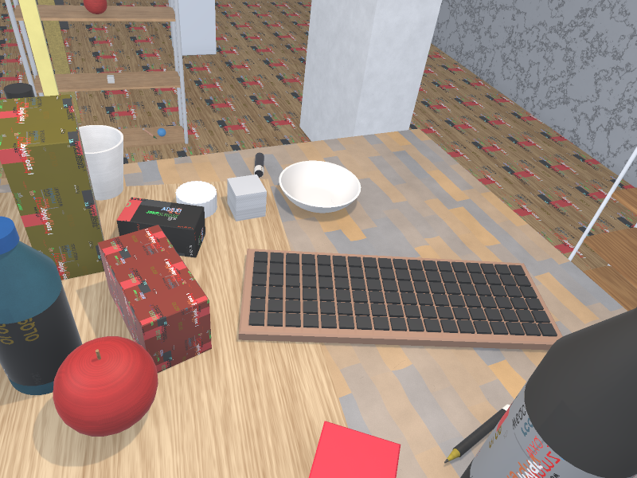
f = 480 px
In this image, the depth of the bowl near <319, 186> is roughly 0.725 m.
The pen near <477, 435> is at a depth of 0.439 m.
Between pixel <390, 32> and pixel <232, 311>, the object deeper in the scene is pixel <390, 32>.
Comparing how far the box near <52, 182> and pixel <56, 280> are from the camera, the nearer is pixel <56, 280>.
The straight-line distance between the block near <246, 197> and the bowl near <319, 186> is 0.141 m.
From the lens, the block near <246, 197> is about 0.625 m away.
In the depth comparison of pixel <76, 468> and pixel <517, 285>, the closer one is pixel <76, 468>.
Measured in 3D, the distance from pixel <573, 388> to the pen near <477, 435> is 0.200 m.
